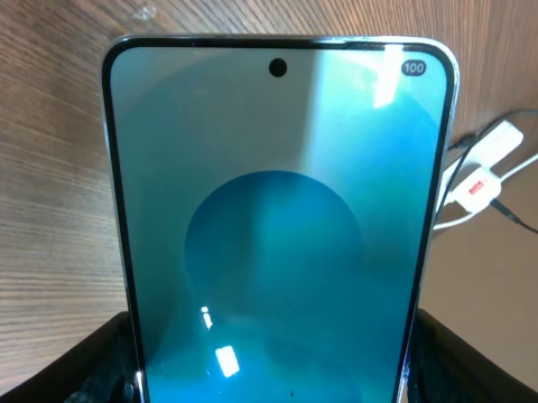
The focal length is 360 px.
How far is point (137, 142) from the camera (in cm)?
7.2
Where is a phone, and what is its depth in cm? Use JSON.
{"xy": [276, 133], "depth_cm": 7.2}
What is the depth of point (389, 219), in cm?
7.7
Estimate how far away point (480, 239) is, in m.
0.781
